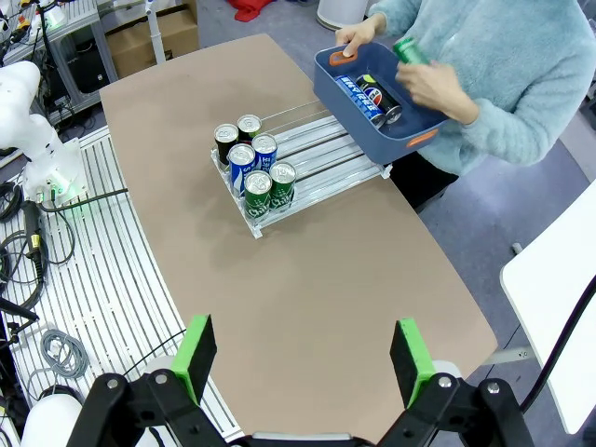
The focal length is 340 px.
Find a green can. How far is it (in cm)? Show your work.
Position in the image: (257, 182)
Edges: (245, 194), (270, 195)
Size in pixels = √((270 - 245)² + (195 - 194)²) = 25 px
True size ≈ 4.8 cm
Distance = focal length · true size / size in pixels = 340 · 4.8 / 25 = 65.3 cm
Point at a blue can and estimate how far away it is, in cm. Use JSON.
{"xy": [373, 114], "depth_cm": 67.6}
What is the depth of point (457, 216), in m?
1.898
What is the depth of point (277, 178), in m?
0.627
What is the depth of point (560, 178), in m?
2.188
